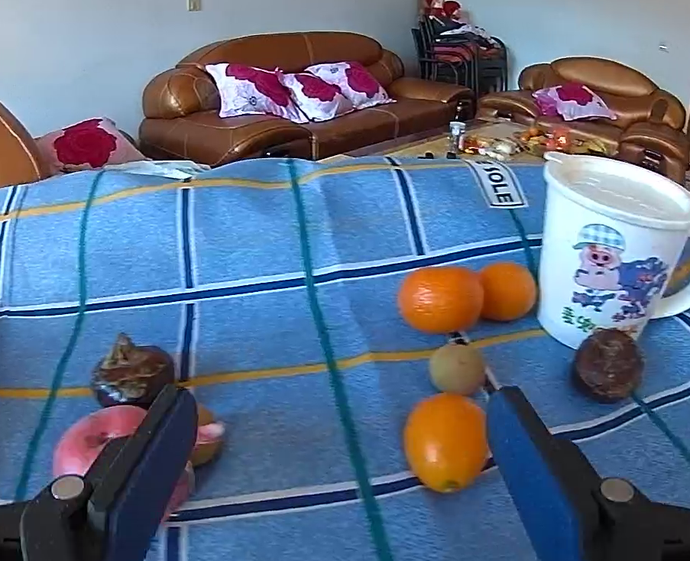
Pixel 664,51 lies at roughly 2.81 meters from the camera.
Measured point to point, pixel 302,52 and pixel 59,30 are 1.55 meters apart.
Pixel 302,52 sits 2.82 meters from the camera.
